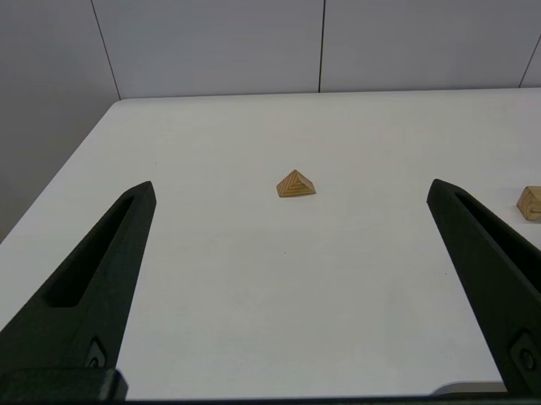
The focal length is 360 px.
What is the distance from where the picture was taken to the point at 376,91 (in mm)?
714

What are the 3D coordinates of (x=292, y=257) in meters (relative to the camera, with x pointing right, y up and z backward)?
(0.023, -0.058, -0.382)

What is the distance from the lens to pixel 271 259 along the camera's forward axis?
38.1 centimetres

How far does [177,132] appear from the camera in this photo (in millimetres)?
603

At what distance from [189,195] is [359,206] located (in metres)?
0.21

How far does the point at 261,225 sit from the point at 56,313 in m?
0.35

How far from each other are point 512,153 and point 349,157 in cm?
24.1

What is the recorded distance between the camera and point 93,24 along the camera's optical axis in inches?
25.16

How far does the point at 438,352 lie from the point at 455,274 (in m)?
0.09

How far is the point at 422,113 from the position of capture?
63.5 cm

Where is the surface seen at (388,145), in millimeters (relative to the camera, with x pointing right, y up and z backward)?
(180, 87, -556)

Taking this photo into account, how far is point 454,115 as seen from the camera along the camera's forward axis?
2.063ft

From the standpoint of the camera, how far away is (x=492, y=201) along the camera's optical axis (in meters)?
0.45

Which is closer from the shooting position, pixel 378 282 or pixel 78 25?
pixel 378 282

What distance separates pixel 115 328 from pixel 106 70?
0.72 m

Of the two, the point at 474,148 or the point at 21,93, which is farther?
the point at 21,93

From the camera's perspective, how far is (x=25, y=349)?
64 mm

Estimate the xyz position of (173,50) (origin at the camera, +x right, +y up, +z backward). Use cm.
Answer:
(-17.8, 27.9, -66.7)

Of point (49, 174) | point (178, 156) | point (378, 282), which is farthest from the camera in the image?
point (49, 174)

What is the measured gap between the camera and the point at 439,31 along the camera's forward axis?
65.0 cm

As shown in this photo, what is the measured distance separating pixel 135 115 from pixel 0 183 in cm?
47.0

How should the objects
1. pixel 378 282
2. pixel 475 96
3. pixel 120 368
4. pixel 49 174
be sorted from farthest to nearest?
pixel 49 174, pixel 475 96, pixel 378 282, pixel 120 368

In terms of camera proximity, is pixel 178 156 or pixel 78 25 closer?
pixel 178 156
